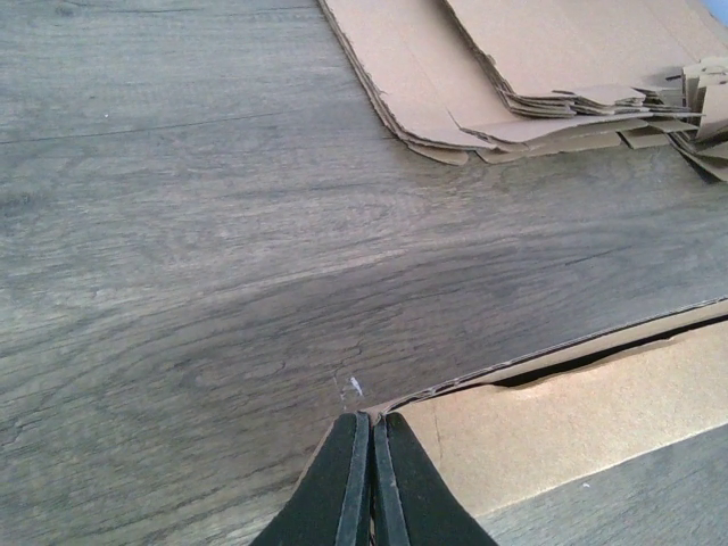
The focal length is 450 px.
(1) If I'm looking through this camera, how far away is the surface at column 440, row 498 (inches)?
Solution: 2.3 in
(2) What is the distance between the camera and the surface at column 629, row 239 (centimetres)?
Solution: 36.5 cm
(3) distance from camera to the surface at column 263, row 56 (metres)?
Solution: 0.374 m
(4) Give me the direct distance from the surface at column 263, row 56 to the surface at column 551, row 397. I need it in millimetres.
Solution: 364 mm
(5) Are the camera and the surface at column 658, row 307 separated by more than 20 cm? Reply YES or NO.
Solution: YES
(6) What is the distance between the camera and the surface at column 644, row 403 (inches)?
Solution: 4.8 in
